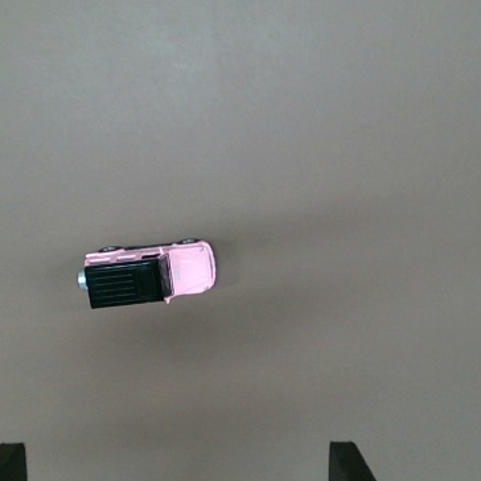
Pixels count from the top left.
Input: The jeep less wide than 3 inches?
Output: yes
Input: How long is the jeep please in inches? Digits only.
Output: 5.3
